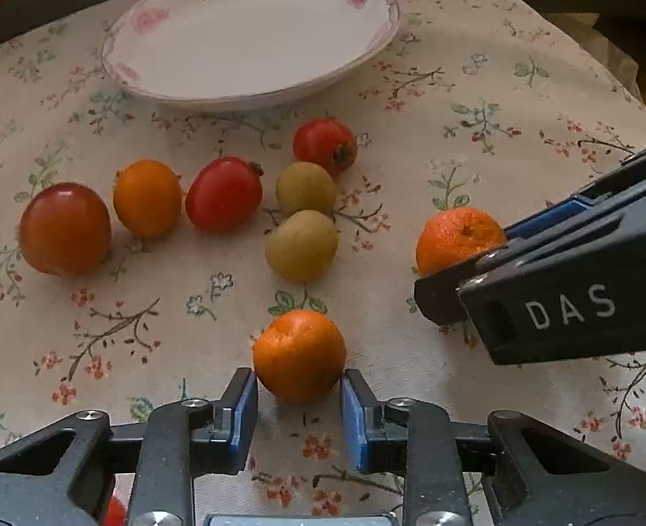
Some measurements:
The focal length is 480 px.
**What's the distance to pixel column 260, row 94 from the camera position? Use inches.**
8.4 in

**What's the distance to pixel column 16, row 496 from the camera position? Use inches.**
2.3 in

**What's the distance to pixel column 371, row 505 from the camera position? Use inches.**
5.8 in

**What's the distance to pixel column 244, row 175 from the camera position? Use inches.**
7.9 in

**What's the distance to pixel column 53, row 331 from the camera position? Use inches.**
7.2 in

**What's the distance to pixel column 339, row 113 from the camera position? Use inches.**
10.0 in

